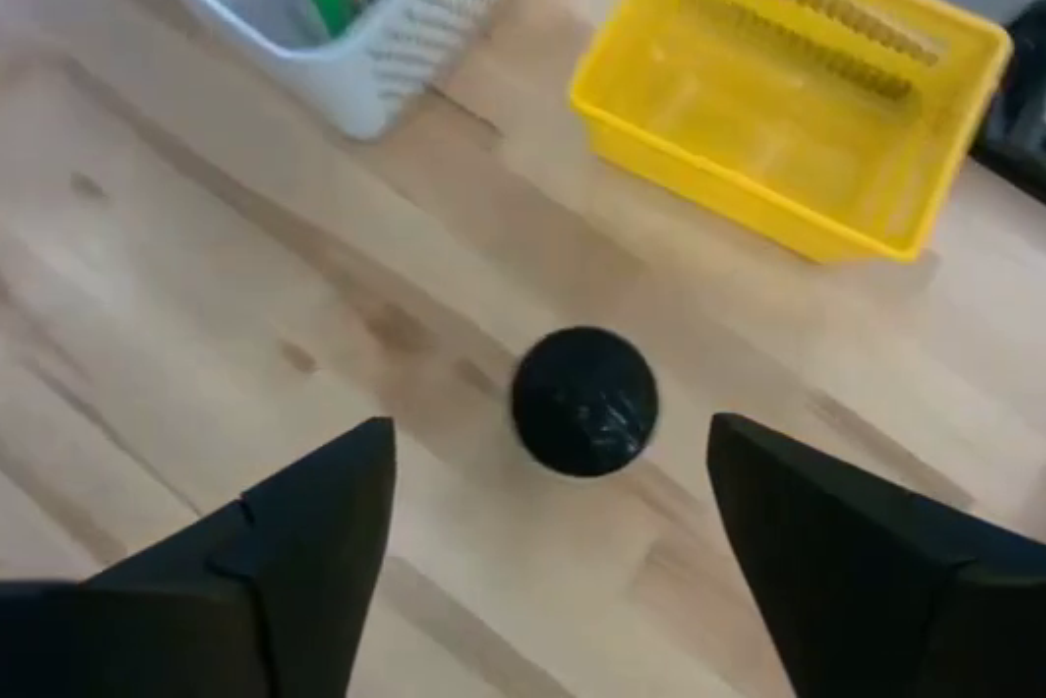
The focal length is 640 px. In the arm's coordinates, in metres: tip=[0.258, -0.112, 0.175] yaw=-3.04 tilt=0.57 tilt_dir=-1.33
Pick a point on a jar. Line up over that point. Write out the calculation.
Jar: at (584, 400)
Spot straight below the gripper: (567, 461)
Offset right in the image ~ 0.006 m
Offset up in the image ~ 0.017 m
Image right, in the arm's axes = (cos(yaw), sin(yaw)) = (cos(-3.04), sin(-3.04)) = (-0.995, -0.101)
Image up, in the arm's axes = (-sin(yaw), cos(yaw)) = (0.101, -0.995)
Move = offset right * image right + offset up * image up = 0.006 * (-0.995, -0.101) + 0.017 * (0.101, -0.995) = (-0.004, -0.018) m
Goal = tip + move = (0.258, -0.112) + (-0.004, -0.018) = (0.254, -0.130) m
Length of the move = sqrt((-0.004)**2 + (-0.018)**2) = 0.018 m
Lined up before the move (within 0.02 m)? 0.018 < 0.02, so yes
